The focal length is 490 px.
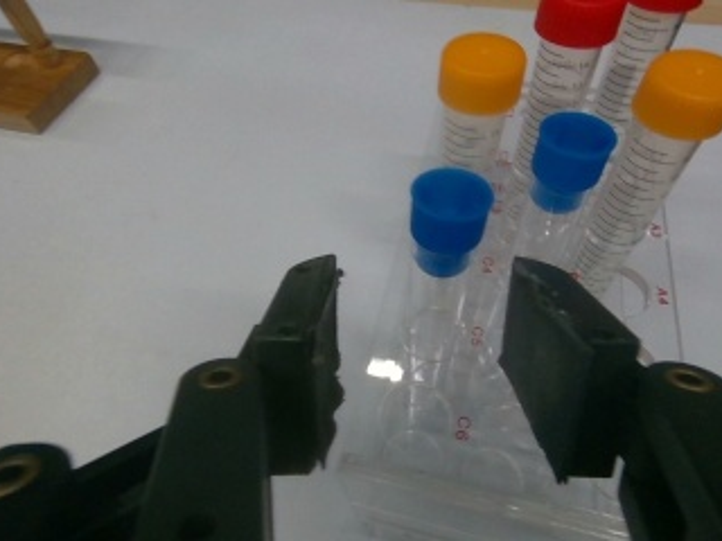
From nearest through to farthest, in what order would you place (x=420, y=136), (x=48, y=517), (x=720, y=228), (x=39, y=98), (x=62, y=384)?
(x=48, y=517) < (x=62, y=384) < (x=720, y=228) < (x=420, y=136) < (x=39, y=98)

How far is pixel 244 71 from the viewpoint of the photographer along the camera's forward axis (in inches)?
13.09

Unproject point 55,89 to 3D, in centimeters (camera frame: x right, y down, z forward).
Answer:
(-19.1, -11.4, 30.9)

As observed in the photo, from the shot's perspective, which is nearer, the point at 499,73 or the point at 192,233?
the point at 499,73

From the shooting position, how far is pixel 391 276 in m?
0.23

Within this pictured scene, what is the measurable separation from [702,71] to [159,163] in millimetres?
262

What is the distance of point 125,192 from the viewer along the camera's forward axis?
10.70 inches

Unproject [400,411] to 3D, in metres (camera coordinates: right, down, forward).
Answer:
(0.015, 0.054, 0.188)

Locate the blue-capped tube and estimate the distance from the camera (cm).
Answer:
[450, 242], 10.1 cm

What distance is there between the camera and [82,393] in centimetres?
20.4

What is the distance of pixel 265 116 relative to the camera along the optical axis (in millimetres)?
302

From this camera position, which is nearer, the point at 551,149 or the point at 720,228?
the point at 551,149

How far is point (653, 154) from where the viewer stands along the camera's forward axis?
11.8 centimetres

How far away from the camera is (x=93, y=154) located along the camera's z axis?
0.29 metres

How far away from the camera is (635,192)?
0.13 meters

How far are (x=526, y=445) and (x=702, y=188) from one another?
0.571 feet

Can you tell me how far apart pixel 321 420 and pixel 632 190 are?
10.4 cm

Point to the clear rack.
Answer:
(553,512)

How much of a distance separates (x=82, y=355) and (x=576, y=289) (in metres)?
0.21
